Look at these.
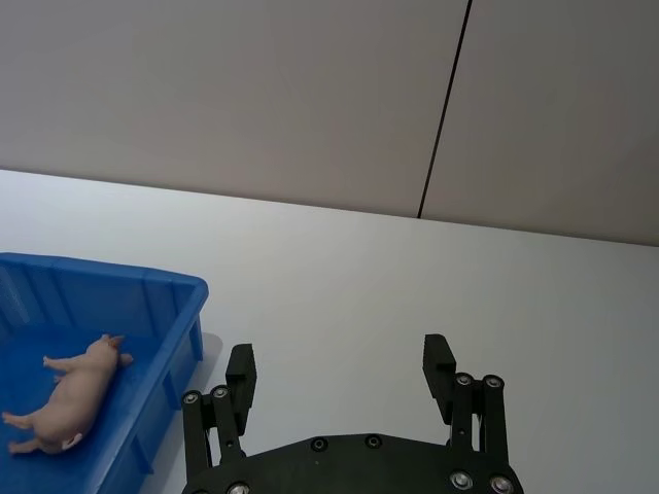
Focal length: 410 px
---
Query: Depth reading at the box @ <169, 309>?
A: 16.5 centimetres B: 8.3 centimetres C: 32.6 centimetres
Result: C
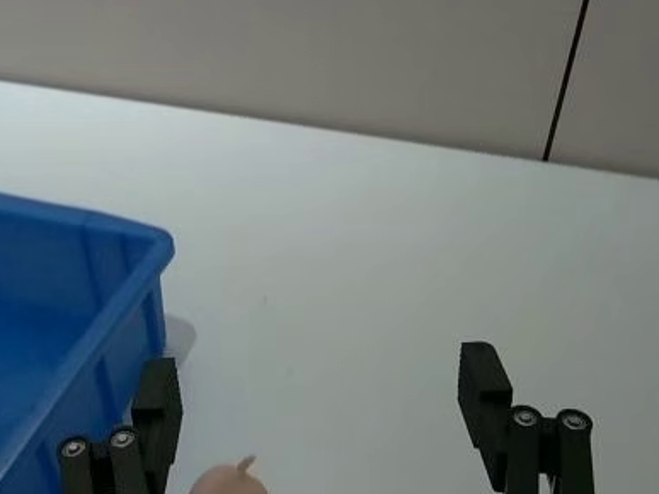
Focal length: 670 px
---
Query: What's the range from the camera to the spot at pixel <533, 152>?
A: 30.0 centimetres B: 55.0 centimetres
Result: B
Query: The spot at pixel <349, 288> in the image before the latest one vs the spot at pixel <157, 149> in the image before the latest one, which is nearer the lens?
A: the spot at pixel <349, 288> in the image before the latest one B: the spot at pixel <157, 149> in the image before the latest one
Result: A
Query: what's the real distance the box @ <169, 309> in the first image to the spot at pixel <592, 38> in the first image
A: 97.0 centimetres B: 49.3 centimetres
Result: B
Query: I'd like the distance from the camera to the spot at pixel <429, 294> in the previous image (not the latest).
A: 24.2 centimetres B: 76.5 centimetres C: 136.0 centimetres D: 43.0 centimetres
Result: D
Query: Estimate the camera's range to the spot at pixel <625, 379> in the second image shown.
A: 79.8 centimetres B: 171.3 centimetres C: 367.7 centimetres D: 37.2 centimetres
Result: D
